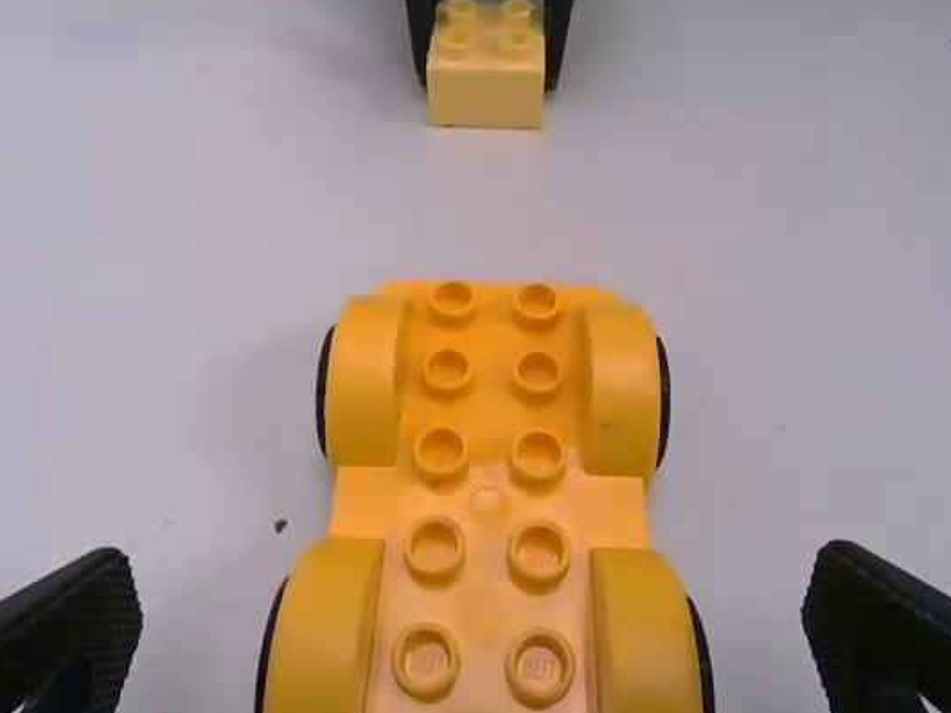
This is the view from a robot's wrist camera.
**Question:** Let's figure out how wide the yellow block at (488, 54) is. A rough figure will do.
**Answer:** 3 cm

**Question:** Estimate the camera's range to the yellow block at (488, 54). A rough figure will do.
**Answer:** 19 cm

